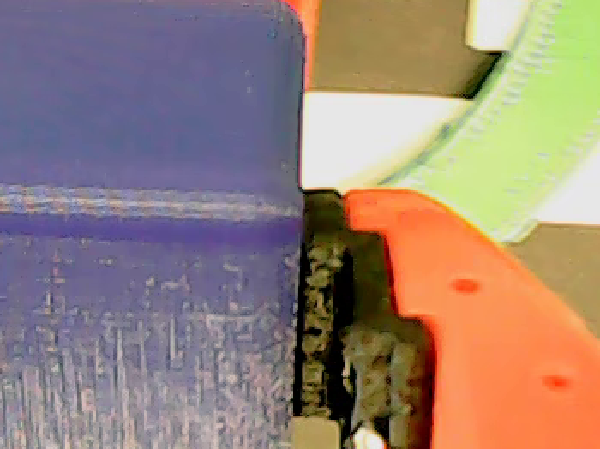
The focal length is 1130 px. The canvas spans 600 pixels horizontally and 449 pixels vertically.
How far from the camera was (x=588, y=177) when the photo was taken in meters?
0.079

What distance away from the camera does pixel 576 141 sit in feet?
0.256

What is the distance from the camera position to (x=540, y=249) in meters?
0.081

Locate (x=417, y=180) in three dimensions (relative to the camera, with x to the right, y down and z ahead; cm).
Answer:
(0.8, -0.3, 7.9)

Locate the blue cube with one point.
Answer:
[69, 268]

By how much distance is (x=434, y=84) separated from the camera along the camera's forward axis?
0.253 ft

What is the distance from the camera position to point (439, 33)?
7.6 centimetres

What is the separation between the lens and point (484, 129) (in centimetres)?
7.8

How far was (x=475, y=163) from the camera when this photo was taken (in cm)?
7.9

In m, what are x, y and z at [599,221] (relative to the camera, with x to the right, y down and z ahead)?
(0.021, 0.000, 0.080)

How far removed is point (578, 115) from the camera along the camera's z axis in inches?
3.04
